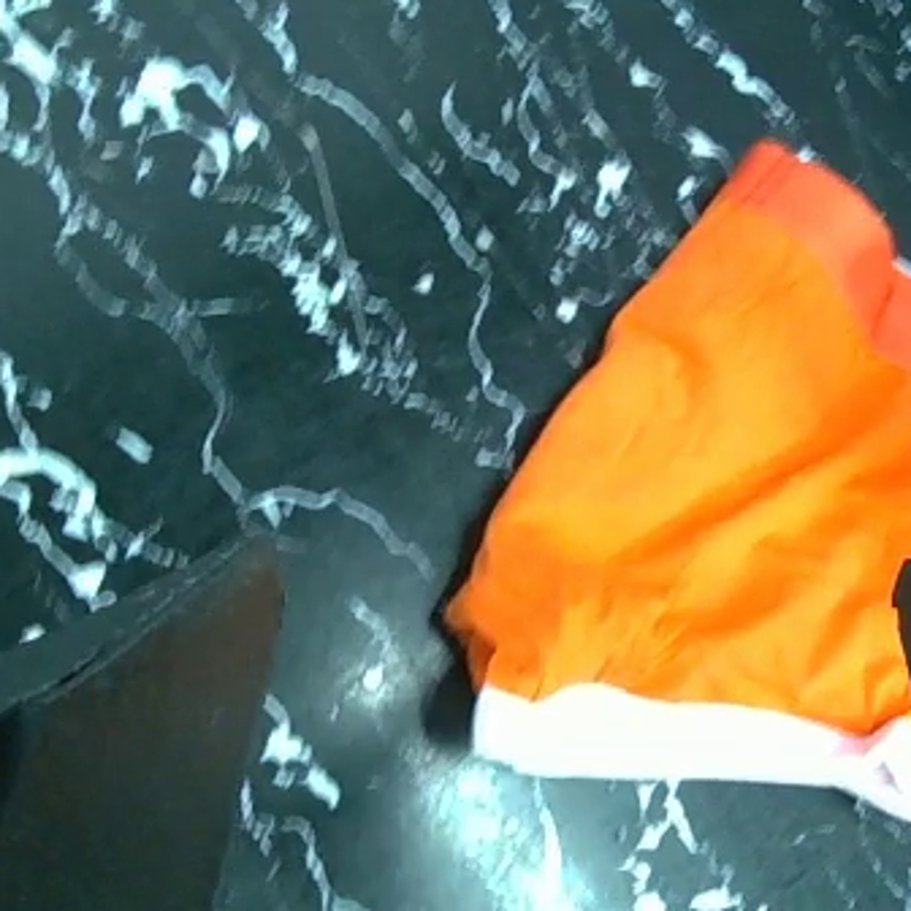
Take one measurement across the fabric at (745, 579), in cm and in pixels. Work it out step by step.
Physical span ≈ 20.3 cm
Edge pixels: (670, 776), (883, 222)
Span in pixels = √((883 - 670)² + (776 - 222)²) = 594 px
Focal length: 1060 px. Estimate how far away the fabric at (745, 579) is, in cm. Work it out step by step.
Distance = focal length · physical span / span in pixels = 1060 · 20.3 / 594 = 36.2 cm
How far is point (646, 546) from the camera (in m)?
0.32
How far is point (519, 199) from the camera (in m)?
0.36
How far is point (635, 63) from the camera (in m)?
0.40
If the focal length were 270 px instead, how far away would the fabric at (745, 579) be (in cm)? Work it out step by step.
Distance = focal length · physical span / span in pixels = 270 · 20.3 / 594 = 9.2 cm
